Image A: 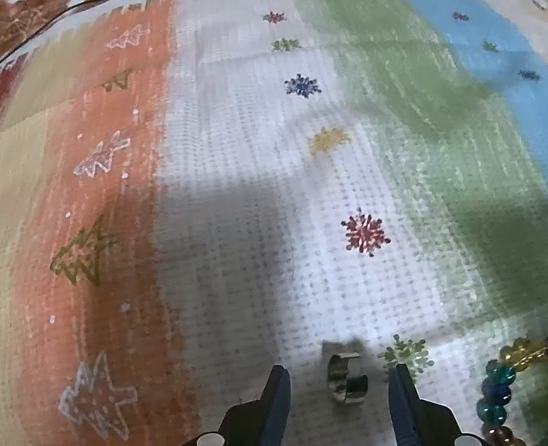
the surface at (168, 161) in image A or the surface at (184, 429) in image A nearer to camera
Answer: The surface at (184, 429) in image A, by the look of it.
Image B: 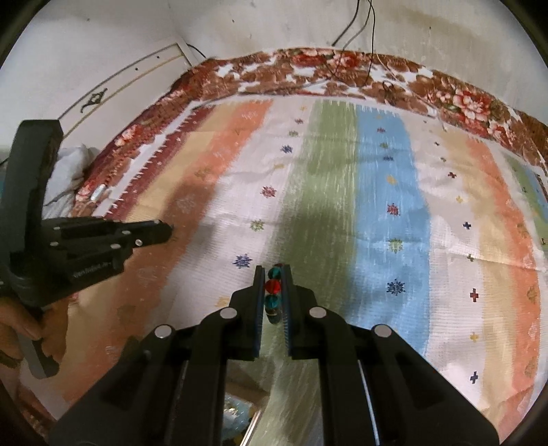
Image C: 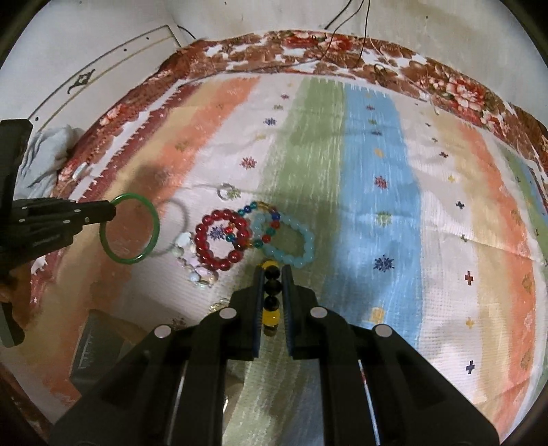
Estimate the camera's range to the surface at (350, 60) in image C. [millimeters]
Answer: 526 mm or so.
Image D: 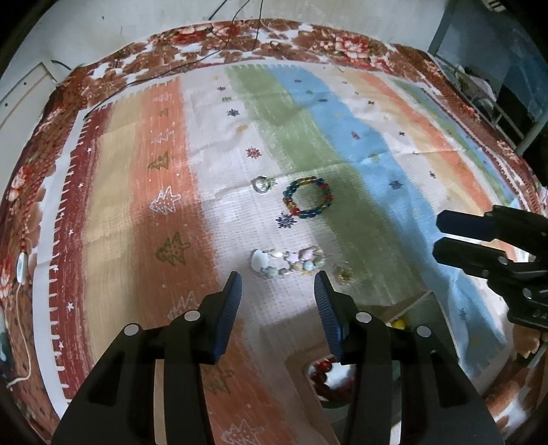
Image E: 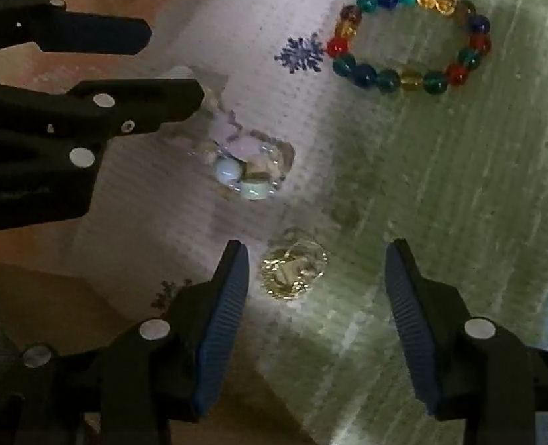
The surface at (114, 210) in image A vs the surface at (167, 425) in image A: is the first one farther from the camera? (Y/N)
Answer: Y.
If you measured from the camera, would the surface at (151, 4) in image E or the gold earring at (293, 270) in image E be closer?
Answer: The closer one is the gold earring at (293, 270) in image E.
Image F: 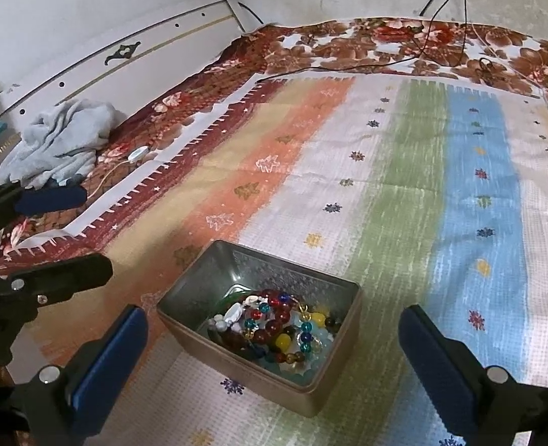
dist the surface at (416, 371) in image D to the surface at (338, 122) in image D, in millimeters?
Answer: Looks like 400 mm.
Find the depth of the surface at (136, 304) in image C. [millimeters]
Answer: That's 194 mm.
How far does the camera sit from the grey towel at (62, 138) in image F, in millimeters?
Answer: About 582 mm.
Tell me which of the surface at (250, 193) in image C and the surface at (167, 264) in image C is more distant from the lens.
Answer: The surface at (250, 193) in image C is deeper.
